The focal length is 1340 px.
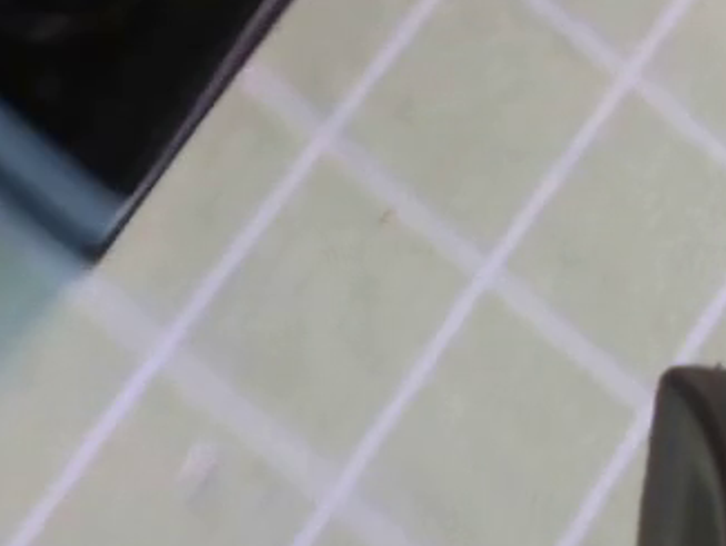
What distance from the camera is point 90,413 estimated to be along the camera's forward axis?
0.787 ft

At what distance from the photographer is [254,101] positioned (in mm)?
255

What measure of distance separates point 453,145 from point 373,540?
76 millimetres

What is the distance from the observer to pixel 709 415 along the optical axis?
10.5cm

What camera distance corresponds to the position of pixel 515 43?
27.0 centimetres

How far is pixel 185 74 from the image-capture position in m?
0.210

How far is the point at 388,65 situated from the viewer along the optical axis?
263 millimetres

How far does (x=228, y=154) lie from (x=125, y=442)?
0.057m

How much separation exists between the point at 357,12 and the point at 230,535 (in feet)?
0.337

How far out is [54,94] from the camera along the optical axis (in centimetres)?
20.6

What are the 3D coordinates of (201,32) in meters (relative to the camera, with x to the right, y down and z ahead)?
(-0.026, -0.038, 0.211)

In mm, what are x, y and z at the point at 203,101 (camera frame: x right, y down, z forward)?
(-26, -28, 214)

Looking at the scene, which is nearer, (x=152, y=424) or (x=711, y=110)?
(x=152, y=424)

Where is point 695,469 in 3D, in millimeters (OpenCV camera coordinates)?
(24, 14, 102)

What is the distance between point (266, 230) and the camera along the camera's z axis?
0.252 meters

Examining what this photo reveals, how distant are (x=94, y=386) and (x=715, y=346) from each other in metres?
0.120

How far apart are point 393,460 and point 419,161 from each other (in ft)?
0.187

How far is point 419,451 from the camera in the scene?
0.253 metres
